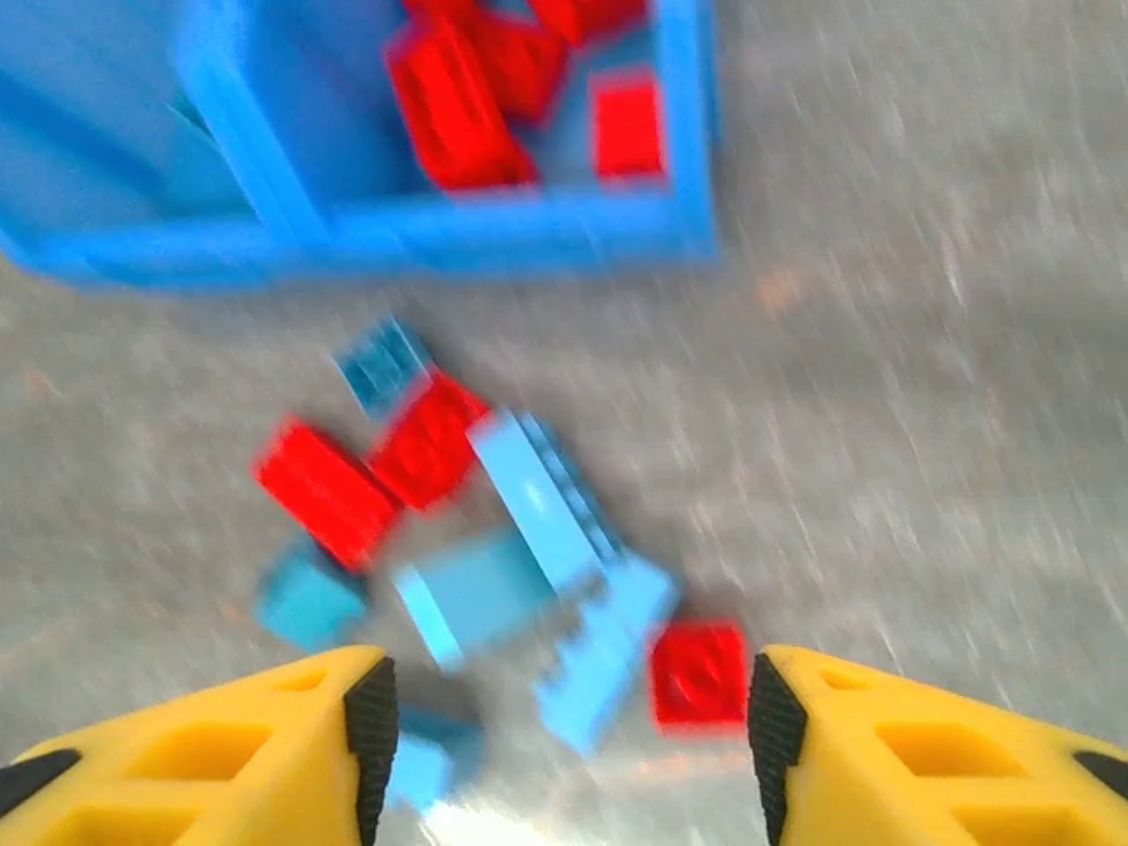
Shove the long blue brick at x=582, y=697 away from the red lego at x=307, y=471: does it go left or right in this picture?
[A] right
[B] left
[A]
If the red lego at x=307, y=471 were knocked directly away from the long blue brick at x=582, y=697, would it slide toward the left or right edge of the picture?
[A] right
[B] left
[B]
